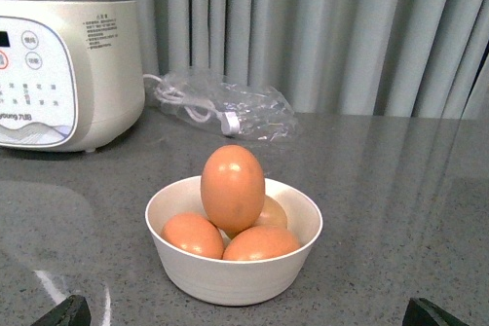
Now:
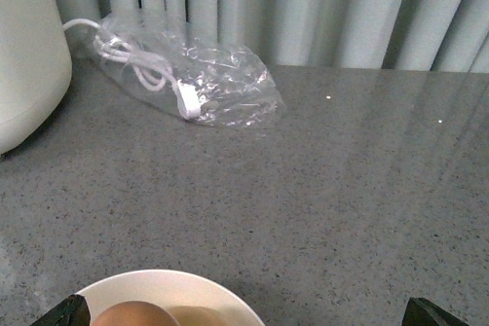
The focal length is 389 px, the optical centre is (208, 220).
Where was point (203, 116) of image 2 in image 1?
[241, 131]
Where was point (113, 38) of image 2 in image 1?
[170, 88]
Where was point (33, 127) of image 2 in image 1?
[121, 131]
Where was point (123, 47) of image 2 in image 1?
[177, 94]
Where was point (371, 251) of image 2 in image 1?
[372, 199]
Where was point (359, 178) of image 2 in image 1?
[360, 167]
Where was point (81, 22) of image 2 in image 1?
[149, 77]
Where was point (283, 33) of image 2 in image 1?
[297, 89]
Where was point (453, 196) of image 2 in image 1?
[431, 176]
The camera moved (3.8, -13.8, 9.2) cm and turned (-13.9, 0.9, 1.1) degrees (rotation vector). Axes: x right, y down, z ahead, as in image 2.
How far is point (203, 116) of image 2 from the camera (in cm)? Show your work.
Match in image 1: (241, 131)
Lens distortion: small
Corrected for the turn = (241, 131) rotated by (13.9, -0.9, -1.1) degrees = (235, 23)
Parallax in y = 23 − 116 = -93 px
Pixels from centre = 23 − 220 = -197 px
Depth = (focal length × move down − pixels from centre × move ahead) ÷ parallax = (389 × (-13.8) − (-197) × 9.2) ÷ (-93) = (-5368.2 − (-1812.4)) ÷ (-93) = -3555.8 ÷ (-93) = 38.2 cm
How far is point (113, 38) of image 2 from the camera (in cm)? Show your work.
Match in image 1: (170, 88)
Lens distortion: small
Corrected for the turn = (170, 88) rotated by (13.9, -0.9, -1.1) degrees = (155, -29)
Parallax in y = -29 − 38 = -67 px
Pixels from centre = -29 − 220 = -249 px
Depth = (focal length × move down − pixels from centre × move ahead) ÷ parallax = (389 × (-13.8) − (-249) × 9.2) ÷ (-67) = (-5368.2 − (-2290.8)) ÷ (-67) = -3077.4 ÷ (-67) = 45.9 cm
